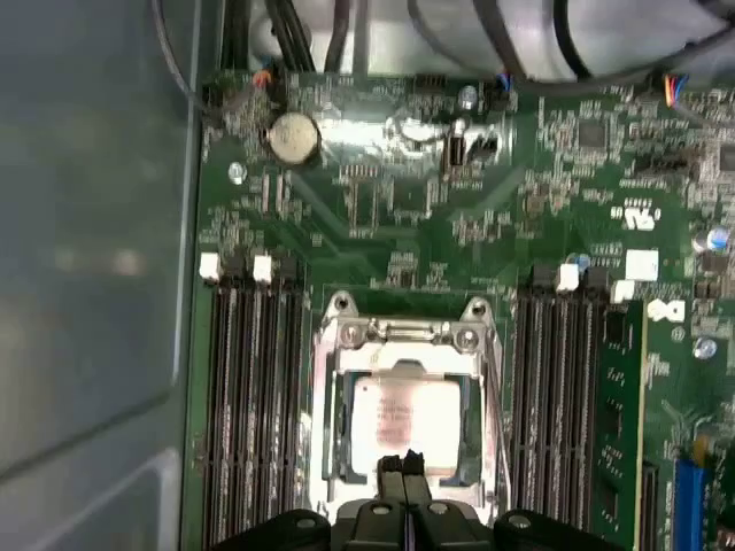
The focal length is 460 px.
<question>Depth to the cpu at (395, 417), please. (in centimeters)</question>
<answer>18.2 centimeters</answer>
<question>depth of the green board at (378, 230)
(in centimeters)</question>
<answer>19.1 centimeters</answer>
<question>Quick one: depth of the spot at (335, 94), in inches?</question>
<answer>7.6 inches</answer>
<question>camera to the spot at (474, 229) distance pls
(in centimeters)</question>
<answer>19.0 centimeters</answer>
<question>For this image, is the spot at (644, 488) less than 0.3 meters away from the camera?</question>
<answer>yes</answer>
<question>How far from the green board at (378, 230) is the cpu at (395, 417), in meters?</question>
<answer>0.077 meters</answer>
